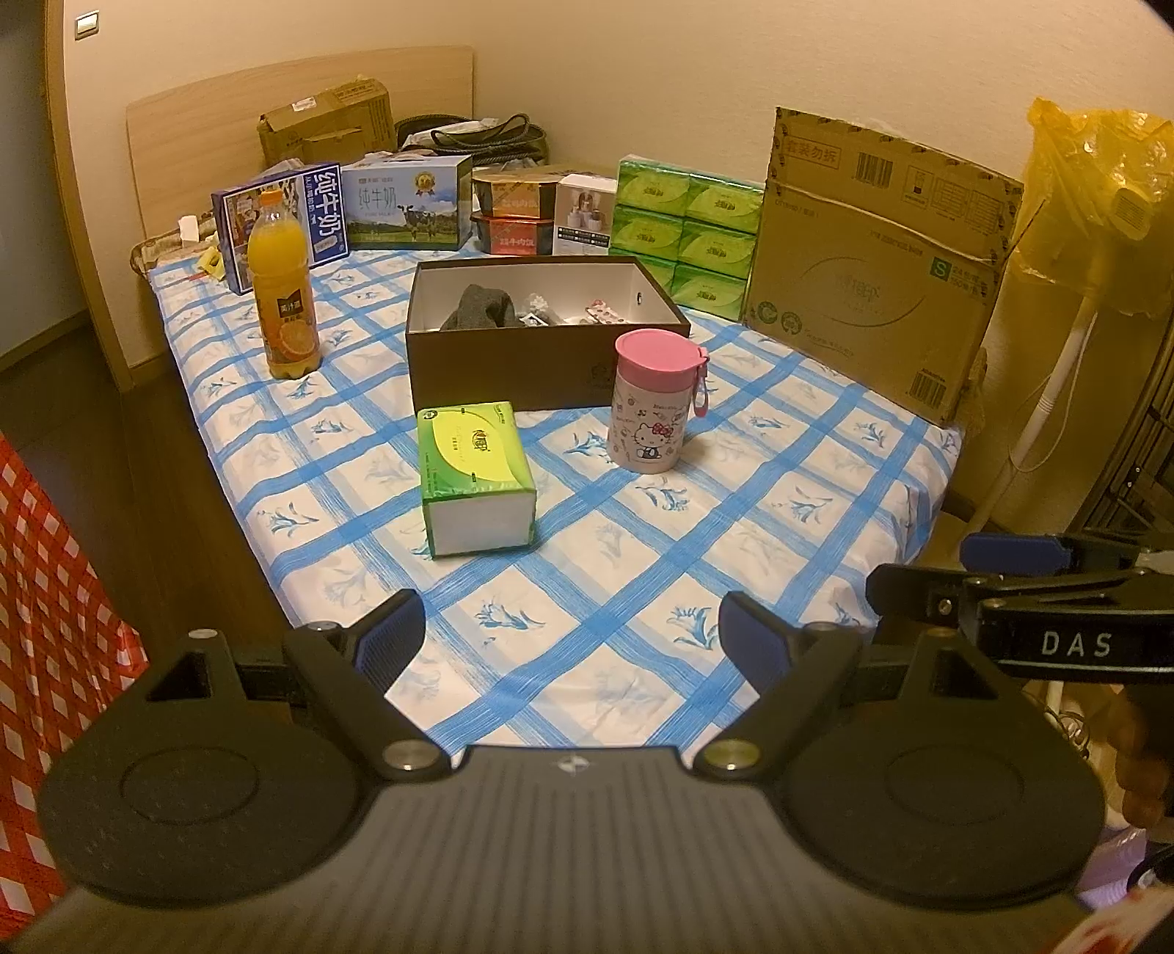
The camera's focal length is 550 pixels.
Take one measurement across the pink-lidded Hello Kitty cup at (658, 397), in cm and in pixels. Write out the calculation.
Actual span ≈ 15.9 cm
Opposite edges: (654, 473), (663, 330)
Apparent span = √((663 − 654)² + (473 − 330)²) = 143 px
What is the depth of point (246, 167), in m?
1.379
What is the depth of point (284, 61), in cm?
128.0
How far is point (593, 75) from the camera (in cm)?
145.2
